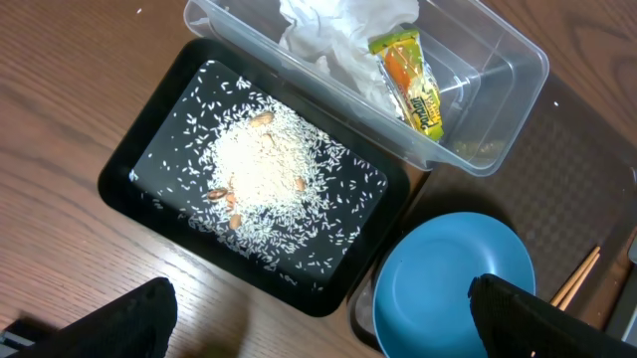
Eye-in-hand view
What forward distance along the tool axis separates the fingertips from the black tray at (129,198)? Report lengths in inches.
That'd be 8.8 inches.
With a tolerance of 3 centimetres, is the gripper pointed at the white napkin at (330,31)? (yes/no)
No
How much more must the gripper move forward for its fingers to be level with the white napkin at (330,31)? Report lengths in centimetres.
I'd say 29.8 centimetres.
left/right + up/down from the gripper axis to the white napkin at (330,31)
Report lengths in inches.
It's 0.4 inches to the right and 2.5 inches up.
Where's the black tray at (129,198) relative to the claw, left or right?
The answer is left.
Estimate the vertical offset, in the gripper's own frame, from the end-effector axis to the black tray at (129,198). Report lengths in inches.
For the arm to point straight at the black tray at (129,198), its up/down shift in the gripper's own frame is 3.7 inches down.
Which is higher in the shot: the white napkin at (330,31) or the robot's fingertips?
The white napkin at (330,31) is higher in the shot.
